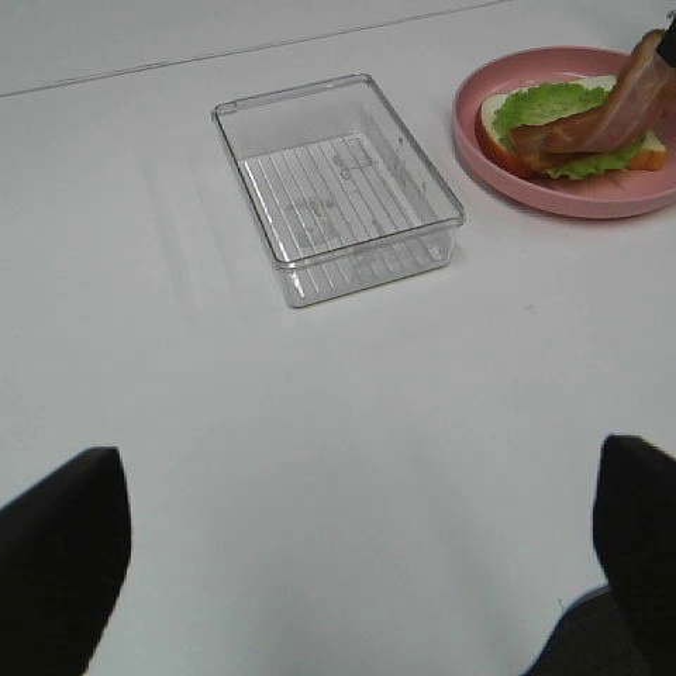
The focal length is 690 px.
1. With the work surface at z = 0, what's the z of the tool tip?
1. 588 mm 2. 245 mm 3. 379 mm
2
